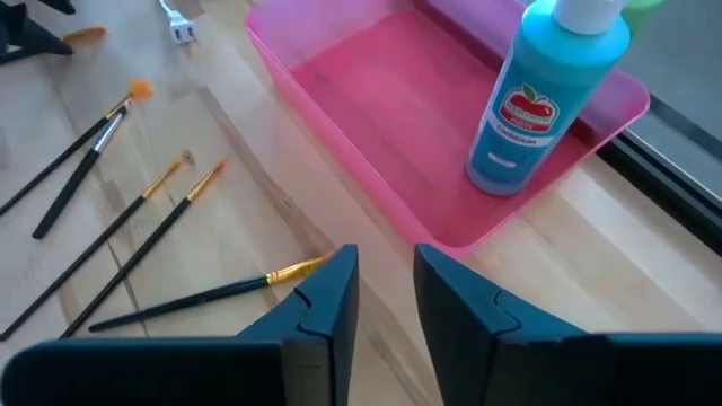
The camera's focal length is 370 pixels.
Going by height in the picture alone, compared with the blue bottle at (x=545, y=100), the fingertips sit lower.
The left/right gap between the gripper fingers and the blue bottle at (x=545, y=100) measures 86 millimetres to the right.
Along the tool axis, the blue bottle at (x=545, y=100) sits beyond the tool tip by 100 millimetres.
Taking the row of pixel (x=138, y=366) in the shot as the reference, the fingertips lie above it.
